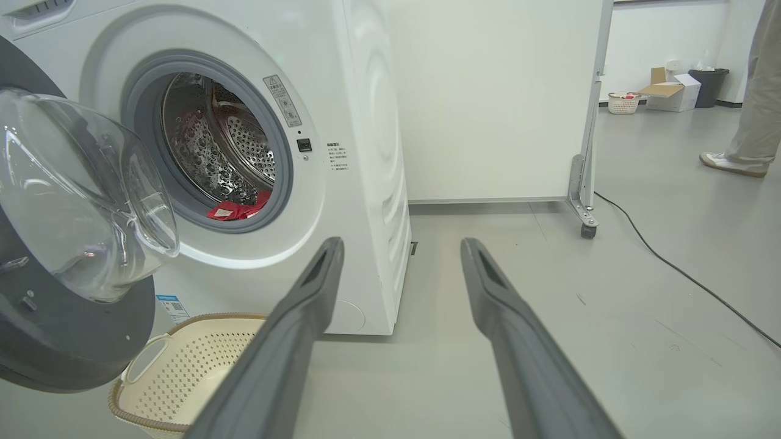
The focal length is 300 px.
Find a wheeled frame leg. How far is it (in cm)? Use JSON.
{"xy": [576, 174], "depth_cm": 92.5}
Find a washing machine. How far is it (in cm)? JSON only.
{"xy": [245, 83], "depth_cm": 44.2}
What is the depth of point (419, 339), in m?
0.654
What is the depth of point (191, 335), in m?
0.602
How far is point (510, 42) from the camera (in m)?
0.792
